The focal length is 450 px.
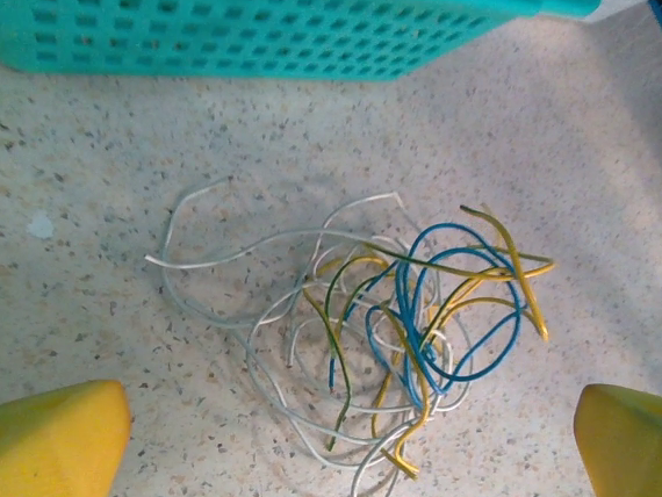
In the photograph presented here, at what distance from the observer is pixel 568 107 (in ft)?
1.156

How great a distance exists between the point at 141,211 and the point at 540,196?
0.811ft

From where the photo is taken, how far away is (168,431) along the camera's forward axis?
0.157 meters

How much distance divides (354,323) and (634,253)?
256 millimetres

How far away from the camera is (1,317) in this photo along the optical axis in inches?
5.74

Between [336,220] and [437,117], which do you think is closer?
[336,220]

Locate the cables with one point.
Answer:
(379, 336)

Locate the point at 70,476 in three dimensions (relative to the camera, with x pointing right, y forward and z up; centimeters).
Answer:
(-4.5, 7.9, -3.9)

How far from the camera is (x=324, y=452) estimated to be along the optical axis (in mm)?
180

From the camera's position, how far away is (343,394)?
0.191 metres

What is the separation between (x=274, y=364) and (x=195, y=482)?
0.160ft

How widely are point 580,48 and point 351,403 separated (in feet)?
1.270

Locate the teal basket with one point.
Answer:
(286, 16)

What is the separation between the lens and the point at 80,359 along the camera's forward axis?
0.152 m

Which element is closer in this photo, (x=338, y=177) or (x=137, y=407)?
(x=137, y=407)

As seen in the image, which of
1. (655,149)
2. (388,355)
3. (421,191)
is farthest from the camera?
(655,149)

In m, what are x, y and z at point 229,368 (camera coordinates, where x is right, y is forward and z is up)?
(-0.038, 0.173, -0.046)

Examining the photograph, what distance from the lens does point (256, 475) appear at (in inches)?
6.53

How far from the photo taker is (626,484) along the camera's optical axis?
7.7 centimetres
